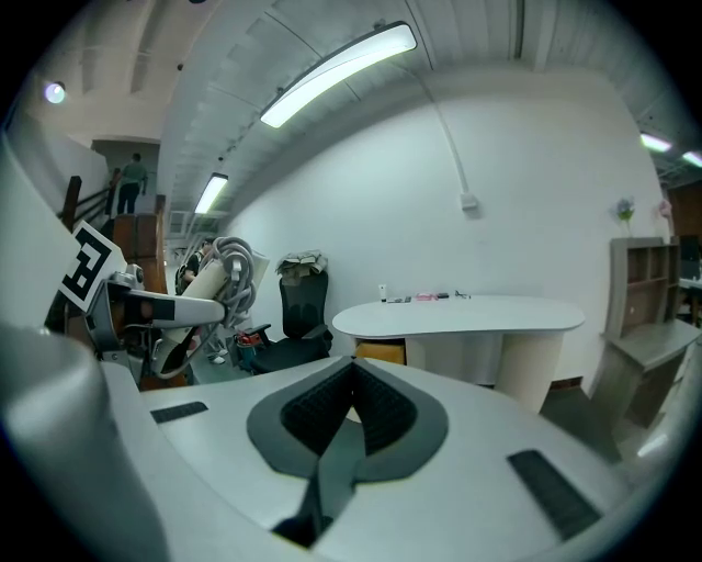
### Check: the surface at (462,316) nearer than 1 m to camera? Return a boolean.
True

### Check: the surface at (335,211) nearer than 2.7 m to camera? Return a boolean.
True

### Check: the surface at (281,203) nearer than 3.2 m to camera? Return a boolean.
True

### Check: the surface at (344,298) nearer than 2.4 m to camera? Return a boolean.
True

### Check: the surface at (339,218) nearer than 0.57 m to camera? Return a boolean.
False

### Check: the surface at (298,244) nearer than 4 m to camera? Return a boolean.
True

